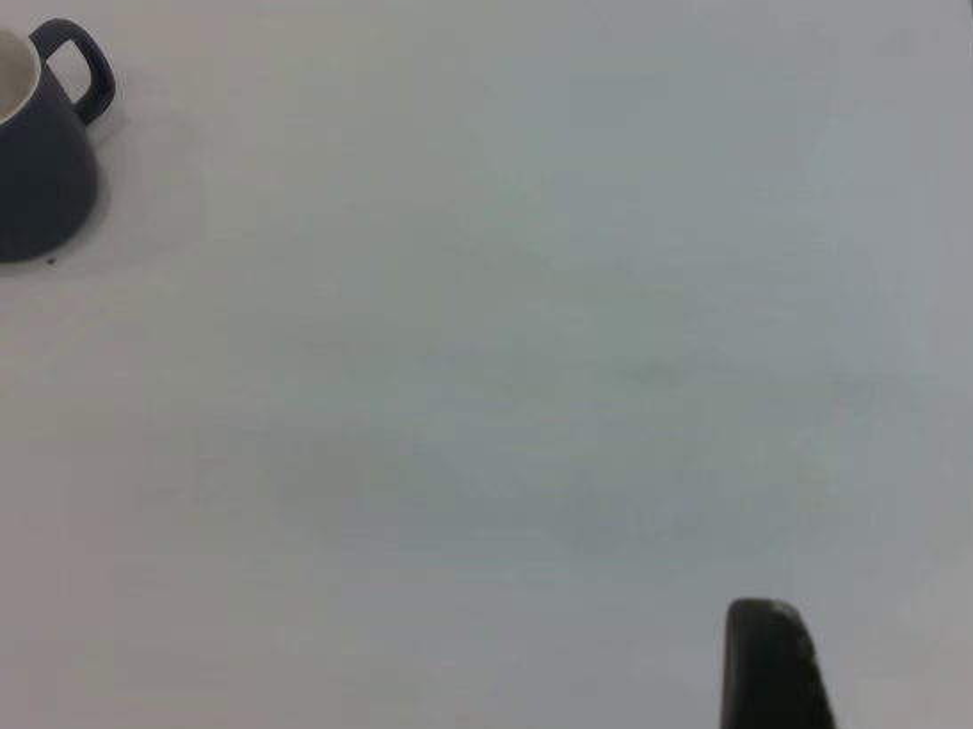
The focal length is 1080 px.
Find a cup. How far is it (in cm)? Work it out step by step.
Pixel: (48, 175)
Opposite edges: (57, 20), (57, 246)
Apparent span = 246 - 20 = 226 px
Actual span: about 10.9 cm
Distance = focal length * actual span / apparent span = 1080 * 10.9 / 226 = 52.1 cm
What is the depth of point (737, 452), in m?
0.52
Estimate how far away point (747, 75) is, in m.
0.65
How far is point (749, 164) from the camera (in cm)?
61.2
